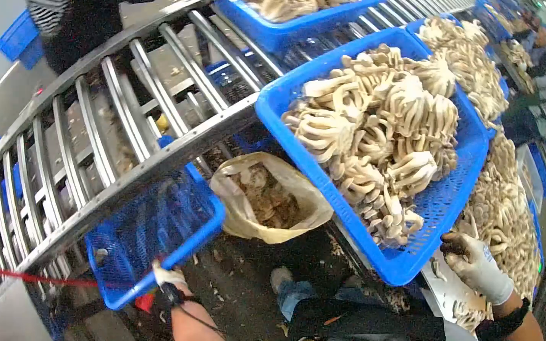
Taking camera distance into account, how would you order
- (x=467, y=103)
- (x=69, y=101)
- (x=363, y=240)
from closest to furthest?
(x=363, y=240) < (x=467, y=103) < (x=69, y=101)

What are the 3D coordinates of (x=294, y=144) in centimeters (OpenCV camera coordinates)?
(3.7, -4.4, 40.3)

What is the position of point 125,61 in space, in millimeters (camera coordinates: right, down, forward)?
(-762, -563, 947)

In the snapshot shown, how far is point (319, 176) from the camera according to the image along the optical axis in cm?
39.5

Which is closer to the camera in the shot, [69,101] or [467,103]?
[467,103]

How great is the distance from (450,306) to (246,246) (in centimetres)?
106.7

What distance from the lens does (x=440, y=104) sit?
43.3cm

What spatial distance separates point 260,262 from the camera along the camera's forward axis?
4.105ft

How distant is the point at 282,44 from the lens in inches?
25.61

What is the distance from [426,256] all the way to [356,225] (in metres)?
0.199

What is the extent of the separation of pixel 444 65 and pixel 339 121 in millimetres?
390

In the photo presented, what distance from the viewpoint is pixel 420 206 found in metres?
0.564

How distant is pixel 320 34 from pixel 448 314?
3.567 ft

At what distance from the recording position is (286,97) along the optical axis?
1.487ft

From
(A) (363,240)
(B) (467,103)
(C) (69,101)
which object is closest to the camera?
(A) (363,240)

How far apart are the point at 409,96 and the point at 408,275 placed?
38.0 cm

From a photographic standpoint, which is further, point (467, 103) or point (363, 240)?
point (467, 103)

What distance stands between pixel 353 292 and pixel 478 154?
985 mm

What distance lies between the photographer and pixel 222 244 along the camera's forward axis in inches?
49.49

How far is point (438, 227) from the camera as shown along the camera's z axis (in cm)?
42.2

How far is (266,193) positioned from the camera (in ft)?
3.075

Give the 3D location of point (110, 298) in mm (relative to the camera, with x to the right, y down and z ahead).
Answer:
(-556, 451, 577)
